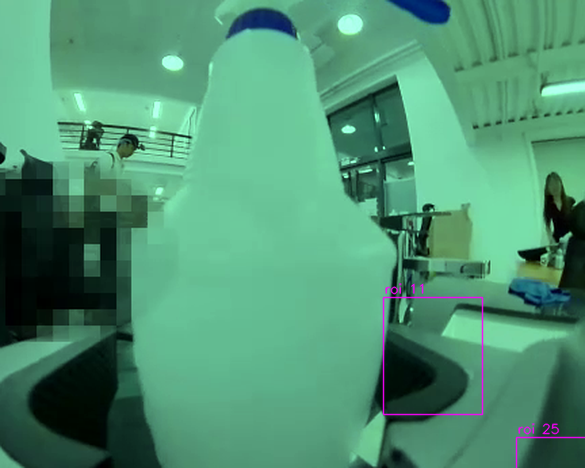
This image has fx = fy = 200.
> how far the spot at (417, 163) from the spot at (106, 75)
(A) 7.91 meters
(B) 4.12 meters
A
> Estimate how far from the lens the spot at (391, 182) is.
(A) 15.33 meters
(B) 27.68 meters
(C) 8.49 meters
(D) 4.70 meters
D
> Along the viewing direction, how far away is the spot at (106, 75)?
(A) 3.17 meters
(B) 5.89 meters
A
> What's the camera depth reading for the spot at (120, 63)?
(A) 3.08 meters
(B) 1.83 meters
A
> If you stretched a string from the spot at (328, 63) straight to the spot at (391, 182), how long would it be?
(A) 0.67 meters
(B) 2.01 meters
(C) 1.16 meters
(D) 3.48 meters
D
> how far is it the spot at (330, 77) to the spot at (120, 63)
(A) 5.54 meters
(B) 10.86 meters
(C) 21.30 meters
A
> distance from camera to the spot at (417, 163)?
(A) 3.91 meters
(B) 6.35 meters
A
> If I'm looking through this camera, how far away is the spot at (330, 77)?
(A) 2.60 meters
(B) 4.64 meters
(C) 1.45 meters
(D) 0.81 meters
B
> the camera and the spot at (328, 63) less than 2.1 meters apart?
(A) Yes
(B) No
B
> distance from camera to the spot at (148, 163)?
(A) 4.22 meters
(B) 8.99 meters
A
